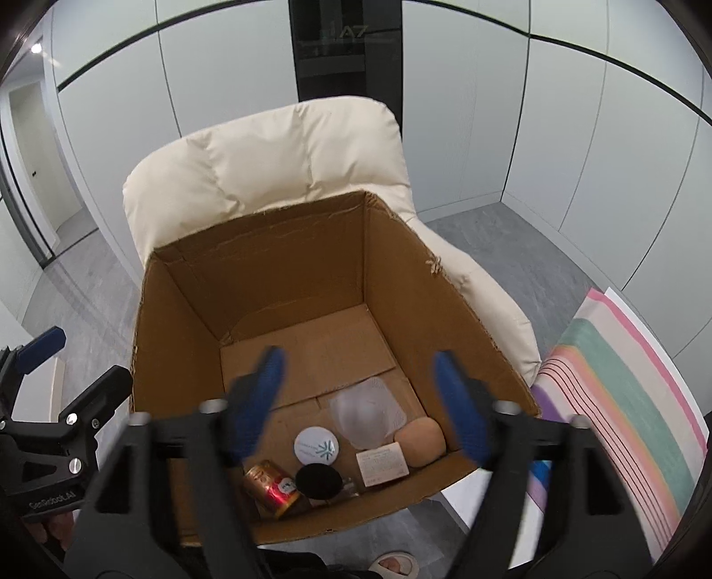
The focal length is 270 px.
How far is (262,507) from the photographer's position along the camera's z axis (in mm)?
240

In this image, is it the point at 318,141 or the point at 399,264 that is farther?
the point at 318,141

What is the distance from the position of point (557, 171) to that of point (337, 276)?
4.250 ft

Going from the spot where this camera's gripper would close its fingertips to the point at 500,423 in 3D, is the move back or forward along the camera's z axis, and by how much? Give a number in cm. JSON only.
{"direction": "back", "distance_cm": 6.2}

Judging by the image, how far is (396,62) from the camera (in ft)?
2.318

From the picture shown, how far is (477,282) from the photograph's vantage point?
0.351m

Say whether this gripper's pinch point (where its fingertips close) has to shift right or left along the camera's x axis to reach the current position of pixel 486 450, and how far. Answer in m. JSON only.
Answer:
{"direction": "right", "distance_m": 0.036}

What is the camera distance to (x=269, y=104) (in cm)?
66.9

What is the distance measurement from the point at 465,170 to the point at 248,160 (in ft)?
3.643

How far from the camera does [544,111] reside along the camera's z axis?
2.980 ft

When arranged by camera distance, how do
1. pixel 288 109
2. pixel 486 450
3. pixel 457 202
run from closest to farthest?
pixel 486 450, pixel 288 109, pixel 457 202

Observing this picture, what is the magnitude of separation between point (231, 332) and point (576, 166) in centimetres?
145.4

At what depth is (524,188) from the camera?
4.113 ft

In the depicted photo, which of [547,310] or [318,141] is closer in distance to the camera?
[318,141]

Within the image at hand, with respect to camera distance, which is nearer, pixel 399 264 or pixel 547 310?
pixel 399 264

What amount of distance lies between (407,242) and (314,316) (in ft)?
0.780

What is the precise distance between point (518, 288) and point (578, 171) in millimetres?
660

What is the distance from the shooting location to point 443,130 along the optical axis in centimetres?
98.0

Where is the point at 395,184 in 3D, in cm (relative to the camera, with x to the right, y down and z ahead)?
(6.7, -17.3, 46.5)

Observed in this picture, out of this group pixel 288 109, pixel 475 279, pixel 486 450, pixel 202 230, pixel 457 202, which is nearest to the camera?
pixel 486 450

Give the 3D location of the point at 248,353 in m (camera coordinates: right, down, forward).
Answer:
(-0.173, 0.116, 0.403)

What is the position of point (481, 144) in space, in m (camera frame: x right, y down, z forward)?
(0.599, -0.659, 1.108)

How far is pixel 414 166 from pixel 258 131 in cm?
80.9

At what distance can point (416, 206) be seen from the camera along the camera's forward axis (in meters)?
1.223

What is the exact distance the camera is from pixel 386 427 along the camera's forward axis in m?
0.308

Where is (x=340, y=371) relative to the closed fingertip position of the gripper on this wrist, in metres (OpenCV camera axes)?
(-0.026, 0.095, 0.257)

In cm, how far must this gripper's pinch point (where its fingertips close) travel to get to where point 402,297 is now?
19.6
